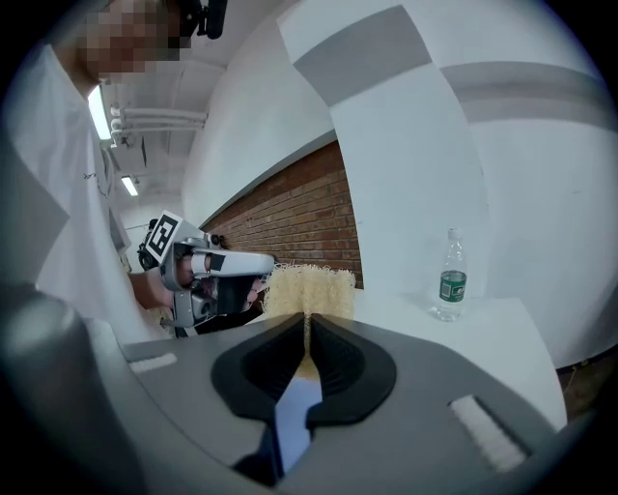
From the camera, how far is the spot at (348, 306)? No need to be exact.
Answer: It's 4 inches away.
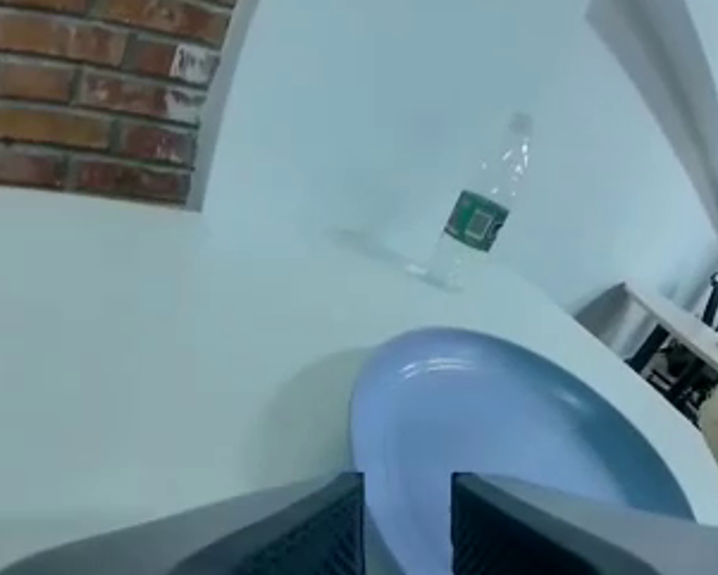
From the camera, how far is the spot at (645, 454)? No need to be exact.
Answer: It's 8 inches away.
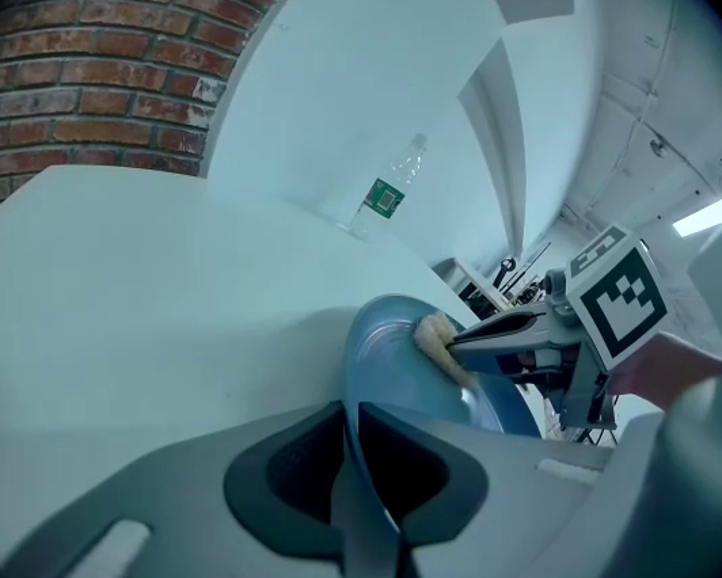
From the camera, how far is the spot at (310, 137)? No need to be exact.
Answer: It's 13 inches away.
